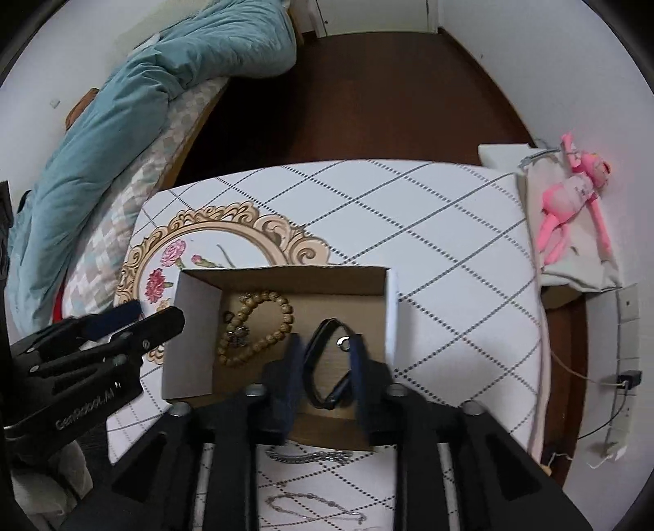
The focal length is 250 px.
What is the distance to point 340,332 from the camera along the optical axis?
21.7 cm

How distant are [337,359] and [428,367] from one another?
0.261 ft

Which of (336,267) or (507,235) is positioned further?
(507,235)

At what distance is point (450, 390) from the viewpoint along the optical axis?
18.3 cm

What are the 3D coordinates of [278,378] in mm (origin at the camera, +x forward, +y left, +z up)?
(91, 18, -39)

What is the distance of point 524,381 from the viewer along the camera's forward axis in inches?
6.49

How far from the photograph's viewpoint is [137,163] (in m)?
0.378

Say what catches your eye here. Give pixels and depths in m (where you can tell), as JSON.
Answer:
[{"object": "pink plush toy", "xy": [572, 196]}, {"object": "small ring", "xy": [344, 343]}, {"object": "white checked cloth", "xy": [449, 244], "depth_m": 0.219}, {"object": "open cardboard box", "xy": [191, 326], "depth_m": 0.205}, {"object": "black band", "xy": [322, 367]}, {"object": "beige bead bracelet", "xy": [261, 326]}]

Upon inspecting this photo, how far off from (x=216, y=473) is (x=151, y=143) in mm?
606

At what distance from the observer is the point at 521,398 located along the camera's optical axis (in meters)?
0.161

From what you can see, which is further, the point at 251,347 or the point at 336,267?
the point at 251,347

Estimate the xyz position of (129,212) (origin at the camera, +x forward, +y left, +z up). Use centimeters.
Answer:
(35.5, 36.4, 12.1)

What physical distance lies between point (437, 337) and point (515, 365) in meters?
0.086

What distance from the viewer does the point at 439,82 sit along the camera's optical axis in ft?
2.825

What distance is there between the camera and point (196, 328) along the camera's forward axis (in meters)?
0.213

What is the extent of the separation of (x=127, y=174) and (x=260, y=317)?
0.448 meters

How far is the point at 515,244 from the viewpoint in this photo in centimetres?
20.2

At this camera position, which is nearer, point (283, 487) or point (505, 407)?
point (505, 407)
